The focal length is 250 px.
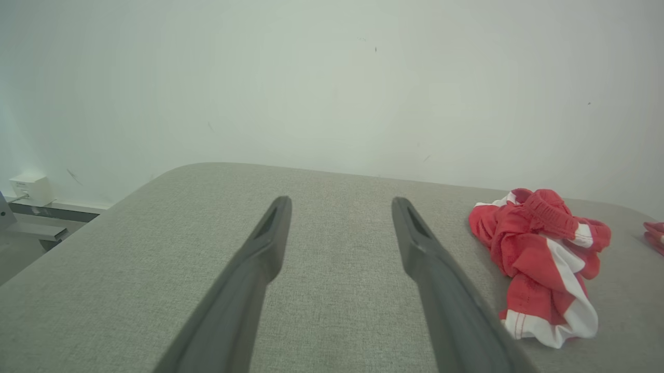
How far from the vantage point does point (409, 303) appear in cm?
24.1

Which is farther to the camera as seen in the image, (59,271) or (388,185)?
(388,185)

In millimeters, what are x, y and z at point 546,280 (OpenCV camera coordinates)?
(192, 76, 218)

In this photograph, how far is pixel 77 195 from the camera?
2.478 ft

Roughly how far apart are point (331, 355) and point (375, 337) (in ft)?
0.135

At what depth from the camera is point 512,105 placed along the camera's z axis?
61.8cm

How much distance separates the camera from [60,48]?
22.71 inches

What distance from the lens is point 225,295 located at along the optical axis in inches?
2.53

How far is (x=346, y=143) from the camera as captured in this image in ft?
2.199

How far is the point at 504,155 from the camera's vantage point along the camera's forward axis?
67.5 centimetres

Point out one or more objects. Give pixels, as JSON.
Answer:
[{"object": "white box", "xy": [31, 187]}]

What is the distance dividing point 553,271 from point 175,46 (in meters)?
0.795

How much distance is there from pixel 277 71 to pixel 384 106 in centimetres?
27.2

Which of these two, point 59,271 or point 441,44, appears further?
point 441,44

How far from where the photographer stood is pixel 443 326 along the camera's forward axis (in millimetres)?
65

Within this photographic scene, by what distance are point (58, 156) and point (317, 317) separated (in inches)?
37.72

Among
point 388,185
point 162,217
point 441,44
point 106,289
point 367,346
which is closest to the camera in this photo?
point 367,346

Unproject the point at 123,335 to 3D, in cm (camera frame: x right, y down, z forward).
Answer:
(-17.3, 11.6, 19.7)
